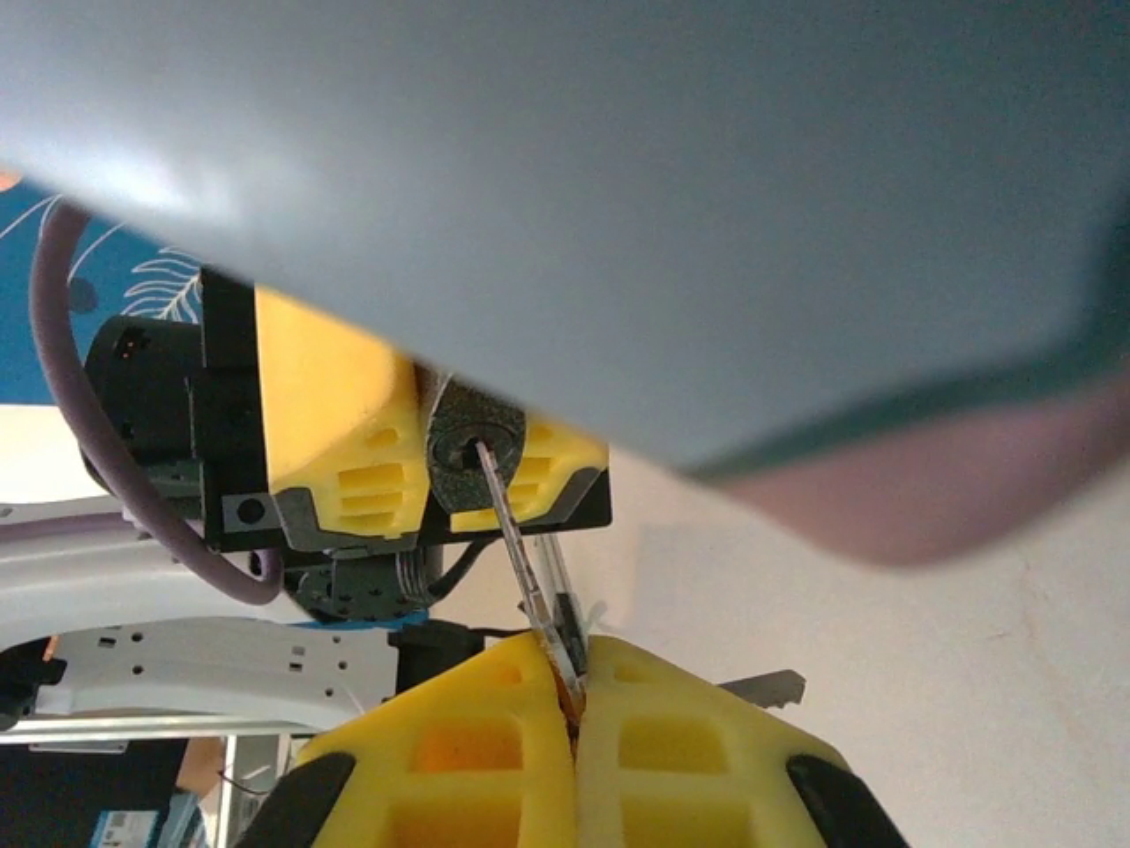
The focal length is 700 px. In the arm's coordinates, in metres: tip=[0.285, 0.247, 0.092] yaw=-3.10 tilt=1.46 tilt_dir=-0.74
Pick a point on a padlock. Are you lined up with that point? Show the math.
Padlock: at (474, 442)
Spot straight below the gripper: (1101, 671)
Gap right in the image ≈ 0.002 m
Gap up in the image ≈ 0.031 m
Image right, in the arm's axes = (cos(yaw), sin(yaw)) = (cos(-3.10), sin(-3.10)) = (-0.999, -0.042)
Image up, in the arm's axes = (-sin(yaw), cos(yaw)) = (0.042, -0.999)
Move = gap right · image right + gap up · image up = 0.002 · (-0.999, -0.042) + 0.031 · (0.042, -0.999) = (-0.001, -0.031) m
New position = tip + move = (0.285, 0.247) + (-0.001, -0.031) = (0.284, 0.216) m
Distance to move = √((-0.001)² + (-0.031)²) = 0.031 m
Lined up (within 0.02 m)? 0.031 ≥ 0.02, so no
